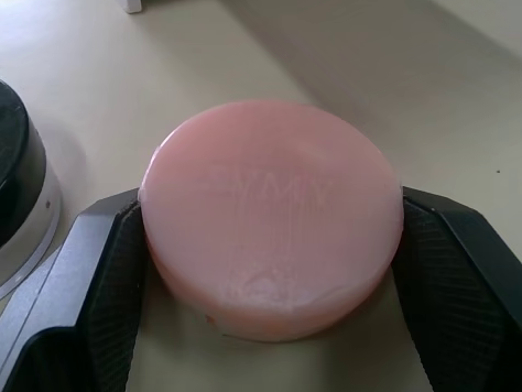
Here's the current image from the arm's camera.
So how far away from us is the pale-pink makeup sponge in this picture? 8.7 centimetres.
Could you tell me the width of the pale-pink makeup sponge? 5.3 centimetres.
